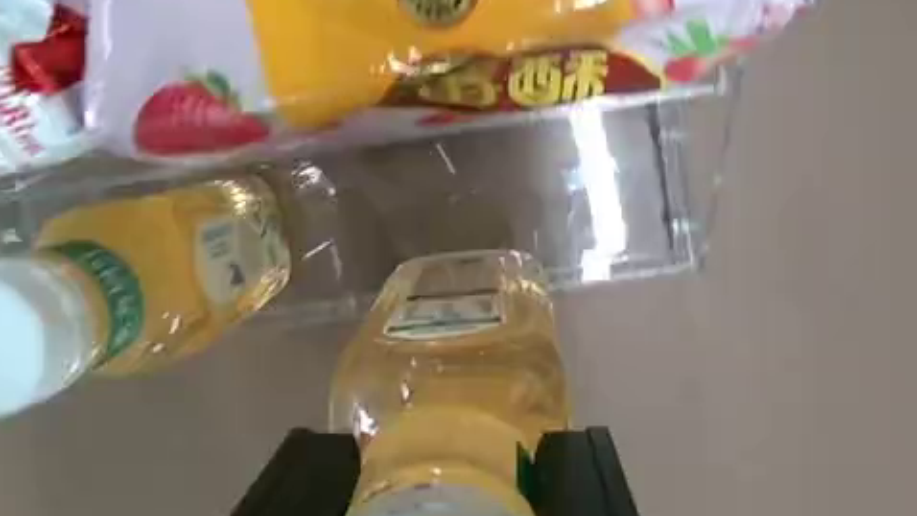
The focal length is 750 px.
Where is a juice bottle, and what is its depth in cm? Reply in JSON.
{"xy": [131, 284], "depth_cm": 22.9}
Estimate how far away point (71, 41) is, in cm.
16.8
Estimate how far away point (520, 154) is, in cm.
33.9
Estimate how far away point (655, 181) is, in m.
0.340
